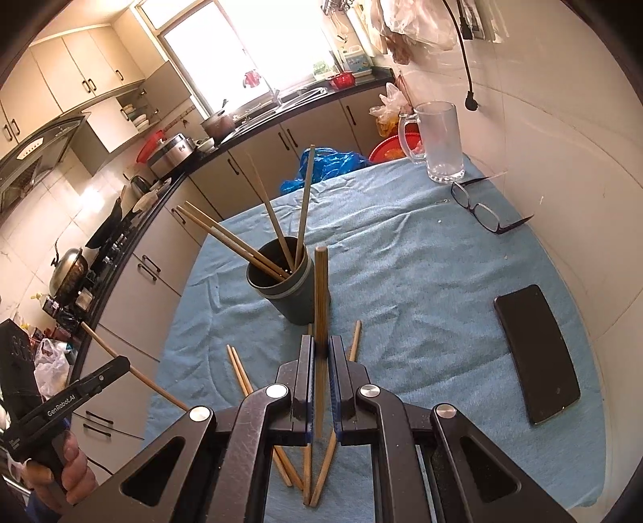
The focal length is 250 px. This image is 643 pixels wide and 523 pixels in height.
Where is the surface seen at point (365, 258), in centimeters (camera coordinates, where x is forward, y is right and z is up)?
(37.4, 7.4, 2.9)

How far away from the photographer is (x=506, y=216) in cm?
30.4

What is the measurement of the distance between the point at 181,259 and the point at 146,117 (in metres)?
1.428

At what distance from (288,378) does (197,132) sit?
7.136ft

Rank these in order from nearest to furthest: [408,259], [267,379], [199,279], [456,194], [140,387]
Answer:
[267,379]
[408,259]
[456,194]
[199,279]
[140,387]

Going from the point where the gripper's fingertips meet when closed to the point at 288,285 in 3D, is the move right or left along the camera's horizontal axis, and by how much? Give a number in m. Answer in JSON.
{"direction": "left", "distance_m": 0.033}

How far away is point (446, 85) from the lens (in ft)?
1.693

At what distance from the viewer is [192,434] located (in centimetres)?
5.6

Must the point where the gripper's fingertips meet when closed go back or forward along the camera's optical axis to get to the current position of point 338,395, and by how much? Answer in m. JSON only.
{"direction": "back", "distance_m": 0.049}

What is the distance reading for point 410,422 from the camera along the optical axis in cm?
6.6

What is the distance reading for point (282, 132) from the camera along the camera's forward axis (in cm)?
123.6

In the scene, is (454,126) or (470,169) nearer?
(454,126)

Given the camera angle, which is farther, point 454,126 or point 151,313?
point 151,313

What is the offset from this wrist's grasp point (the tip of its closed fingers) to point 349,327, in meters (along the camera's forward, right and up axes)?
(0.186, 0.040, -0.027)

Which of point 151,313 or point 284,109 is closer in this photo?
point 151,313

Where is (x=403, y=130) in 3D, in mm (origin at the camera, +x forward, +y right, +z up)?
(385, 162, 277)

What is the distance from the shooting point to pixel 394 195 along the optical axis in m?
0.443

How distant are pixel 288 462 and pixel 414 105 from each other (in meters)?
1.324

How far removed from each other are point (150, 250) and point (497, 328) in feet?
4.406

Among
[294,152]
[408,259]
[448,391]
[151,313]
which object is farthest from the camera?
[294,152]

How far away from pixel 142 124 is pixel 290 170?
1354 millimetres

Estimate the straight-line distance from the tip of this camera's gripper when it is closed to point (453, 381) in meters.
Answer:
0.185

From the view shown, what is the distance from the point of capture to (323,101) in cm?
110.1

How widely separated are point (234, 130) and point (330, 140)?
0.796 meters

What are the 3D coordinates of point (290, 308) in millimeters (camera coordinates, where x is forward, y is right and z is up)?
(309, -33, -38)

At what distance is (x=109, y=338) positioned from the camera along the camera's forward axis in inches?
28.06

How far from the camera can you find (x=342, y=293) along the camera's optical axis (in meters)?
0.353
